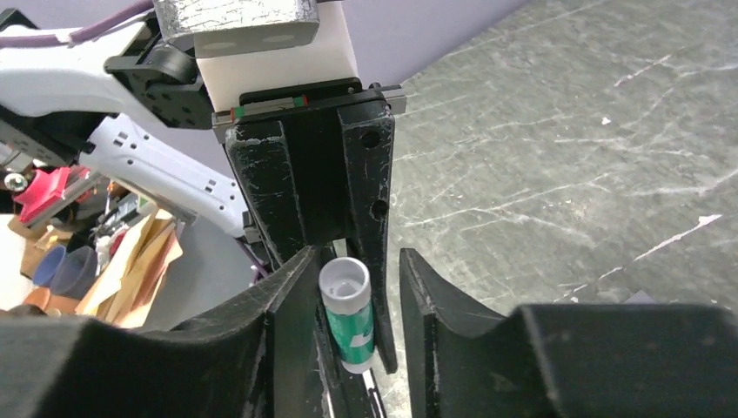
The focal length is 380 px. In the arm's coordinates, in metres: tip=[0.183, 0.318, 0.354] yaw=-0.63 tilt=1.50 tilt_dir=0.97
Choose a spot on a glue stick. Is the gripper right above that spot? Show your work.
Glue stick: pixel (345, 285)
Where the gripper would land: (362, 255)
Gap right in the image ≈ -0.007 m
Gap up in the image ≈ -0.011 m
Image right, in the arm's axes = (cos(yaw), sin(yaw)) = (cos(-0.63), sin(-0.63)) = (0.808, -0.589)
Image up, in the arm's axes = (-sin(yaw), cos(yaw)) = (0.589, 0.808)
Move = gap right · image right + gap up · image up = -0.007 · (0.808, -0.589) + (-0.011) · (0.589, 0.808) = (-0.012, -0.005) m
Goal = tip + move = (0.183, 0.318) + (-0.012, -0.005) = (0.171, 0.313) m
Length of the move = √((-0.012)² + (-0.005)²) = 0.013 m
Lined up (within 0.02 m)? 0.013 < 0.02, so yes
